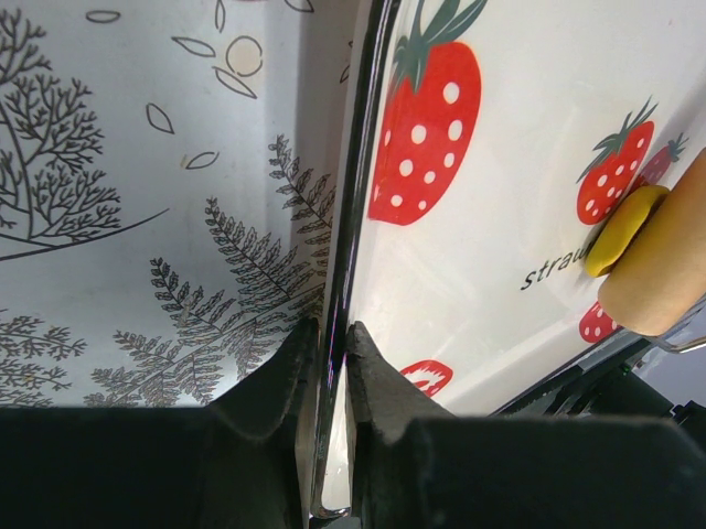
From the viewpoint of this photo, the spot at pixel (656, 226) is 0.233 m away.
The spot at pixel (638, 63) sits 0.167 m from the camera.
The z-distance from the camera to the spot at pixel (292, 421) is 0.072 m.
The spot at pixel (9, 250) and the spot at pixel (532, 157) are 0.151 m apart.
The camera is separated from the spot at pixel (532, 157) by 0.164 m.
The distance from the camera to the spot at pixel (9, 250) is 0.081 m.
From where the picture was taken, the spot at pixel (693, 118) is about 0.227 m away.
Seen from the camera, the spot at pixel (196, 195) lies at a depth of 0.098 m.
